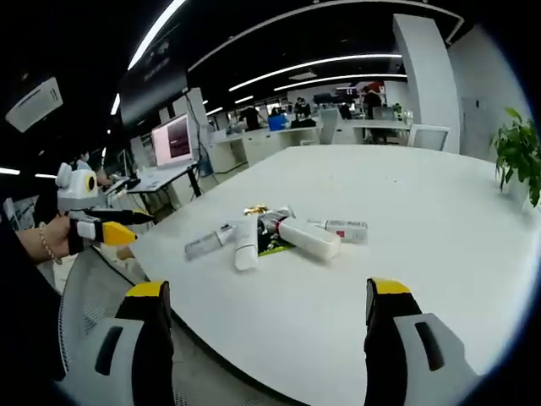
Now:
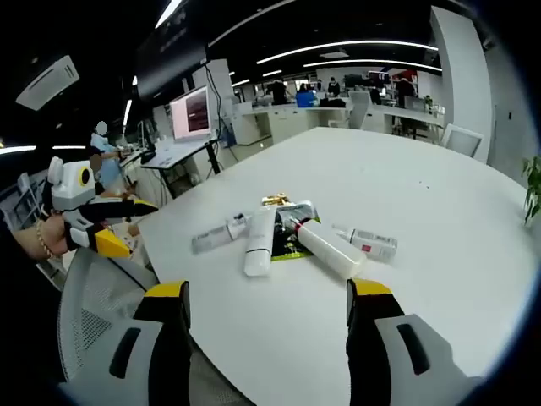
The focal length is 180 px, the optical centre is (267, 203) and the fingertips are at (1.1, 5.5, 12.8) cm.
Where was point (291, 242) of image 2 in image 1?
[274, 239]
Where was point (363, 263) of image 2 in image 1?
[339, 246]
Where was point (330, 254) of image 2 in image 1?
[308, 241]
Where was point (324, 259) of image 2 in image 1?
[305, 247]
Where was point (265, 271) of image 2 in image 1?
[253, 263]
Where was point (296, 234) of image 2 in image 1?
[277, 232]
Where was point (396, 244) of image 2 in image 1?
[367, 226]
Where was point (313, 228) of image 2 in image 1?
[292, 224]
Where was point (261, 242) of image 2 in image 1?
[248, 240]
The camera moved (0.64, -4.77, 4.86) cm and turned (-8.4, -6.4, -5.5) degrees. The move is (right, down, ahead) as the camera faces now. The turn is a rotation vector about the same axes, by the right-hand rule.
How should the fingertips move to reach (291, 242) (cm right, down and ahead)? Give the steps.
In image 1: (274, 239)
Lens distortion: small
Corrected for the turn = (274, 239) rotated by (8.4, 6.4, 5.5) degrees = (292, 214)
Disparity in y = 214 − 242 = -28 px
Pixels from centre = 214 − 203 = 11 px
Depth = (focal length × move down − pixels from centre × move ahead) ÷ disparity = (180 × (-4.77) − 11 × 4.86) ÷ (-28) = (-858.6 − 53.46) ÷ (-28) = -912.06 ÷ (-28) = 32.6 cm
Right of the camera = (x − centre x) × depth ÷ focal length = (291 − 267) × 32.6 ÷ 180 = 4.3 cm
Down from the camera = (y − centre y) × depth ÷ focal length = (242 − 203) × 32.6 ÷ 180 = 7.1 cm
Offset = (right, down, depth) − fingertips = (4.3, 7.1, 32.6) − (1.1, 5.5, 12.8) = (3.2, 1.6, 19.8) cm
Between the fingers? no
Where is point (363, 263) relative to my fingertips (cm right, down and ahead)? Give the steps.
In image 1: (339, 246)
Lens distortion: too large to triangulate
Estimated depth ≈ 22.5 cm
Right of the camera ≈ 13.9 cm
Down from the camera ≈ 8.7 cm
Offset = (right, down, depth) − fingertips = (13.9, 8.7, 22.5) − (1.1, 5.5, 12.8) = (12.8, 3.2, 9.7) cm
Between the fingers? no
